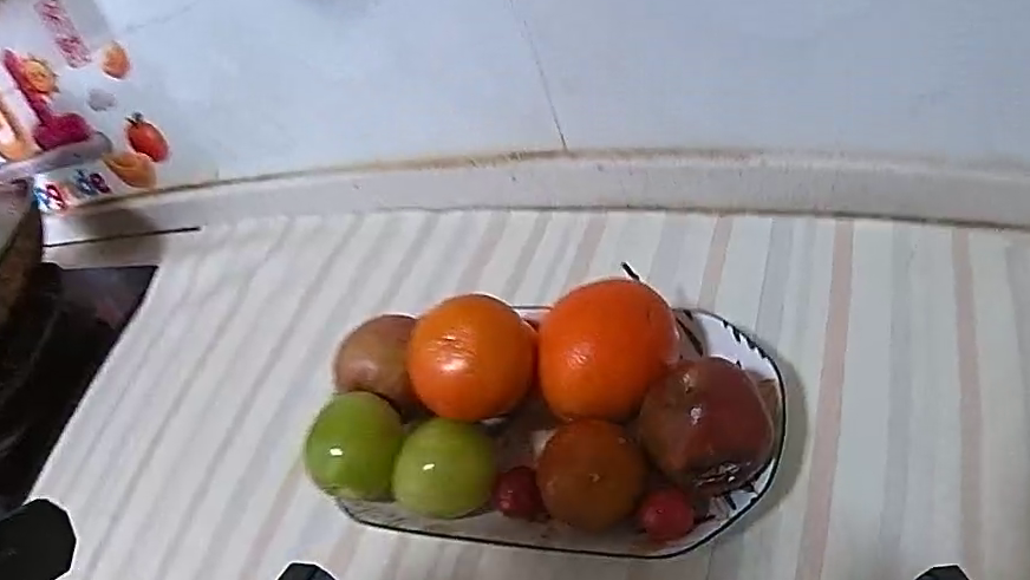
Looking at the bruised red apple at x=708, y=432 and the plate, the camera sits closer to the bruised red apple.
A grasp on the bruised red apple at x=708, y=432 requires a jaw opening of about 6.1 centimetres.
